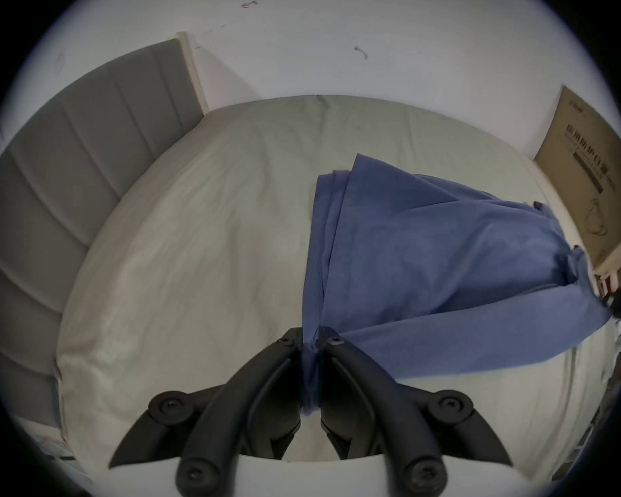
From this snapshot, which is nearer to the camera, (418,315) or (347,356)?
(347,356)

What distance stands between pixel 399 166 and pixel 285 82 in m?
0.559

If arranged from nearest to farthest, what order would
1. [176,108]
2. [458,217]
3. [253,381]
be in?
[253,381] < [458,217] < [176,108]

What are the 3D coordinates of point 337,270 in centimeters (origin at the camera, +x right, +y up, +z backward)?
(2.4, -1.9, -16.9)

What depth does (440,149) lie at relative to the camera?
11.71 inches

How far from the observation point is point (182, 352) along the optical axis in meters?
0.134

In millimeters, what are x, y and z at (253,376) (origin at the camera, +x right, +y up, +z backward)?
(-22, -50, -61)

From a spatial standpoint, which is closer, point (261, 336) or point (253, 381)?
point (253, 381)

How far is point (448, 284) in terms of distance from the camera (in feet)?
0.503

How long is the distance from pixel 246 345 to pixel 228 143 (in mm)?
373

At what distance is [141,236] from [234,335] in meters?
0.225

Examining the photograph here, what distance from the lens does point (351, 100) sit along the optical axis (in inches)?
18.20

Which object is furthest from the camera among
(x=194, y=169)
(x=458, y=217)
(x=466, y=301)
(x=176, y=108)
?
(x=176, y=108)

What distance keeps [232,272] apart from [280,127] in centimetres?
33.2

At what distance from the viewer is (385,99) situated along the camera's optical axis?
0.491 metres

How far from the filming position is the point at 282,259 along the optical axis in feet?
0.597

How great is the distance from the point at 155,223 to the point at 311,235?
0.237 metres

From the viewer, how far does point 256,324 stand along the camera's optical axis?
0.491ft

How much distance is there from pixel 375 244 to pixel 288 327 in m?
0.110

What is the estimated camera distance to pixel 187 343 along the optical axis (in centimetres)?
13.9

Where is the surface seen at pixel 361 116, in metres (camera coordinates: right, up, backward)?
(0.122, 0.313, -0.374)

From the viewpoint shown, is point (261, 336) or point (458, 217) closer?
point (261, 336)

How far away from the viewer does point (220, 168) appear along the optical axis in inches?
11.01
